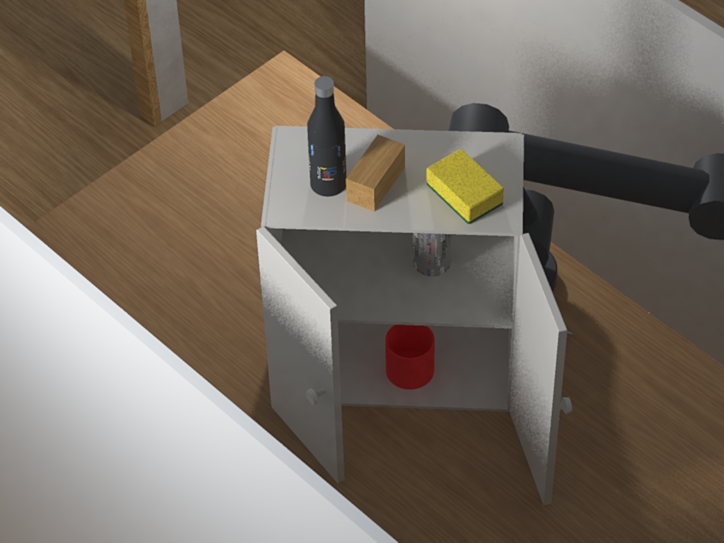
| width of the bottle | 0.06m |
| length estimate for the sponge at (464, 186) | 0.12m |
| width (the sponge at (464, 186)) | 0.08m |
